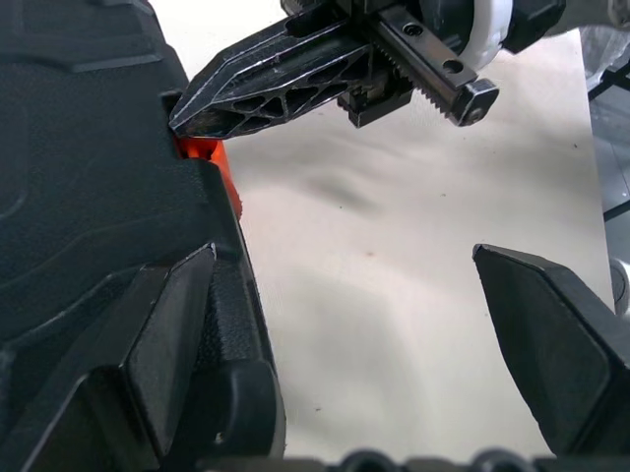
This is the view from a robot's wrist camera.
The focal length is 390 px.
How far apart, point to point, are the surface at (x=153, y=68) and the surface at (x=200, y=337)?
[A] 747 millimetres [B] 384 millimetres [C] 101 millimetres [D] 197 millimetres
C
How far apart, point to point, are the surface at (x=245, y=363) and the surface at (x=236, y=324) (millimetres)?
11 millimetres.
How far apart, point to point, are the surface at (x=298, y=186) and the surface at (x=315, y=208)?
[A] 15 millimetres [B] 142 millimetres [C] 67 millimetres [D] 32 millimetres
A
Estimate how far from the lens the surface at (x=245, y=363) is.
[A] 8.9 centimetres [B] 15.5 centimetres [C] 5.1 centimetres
A
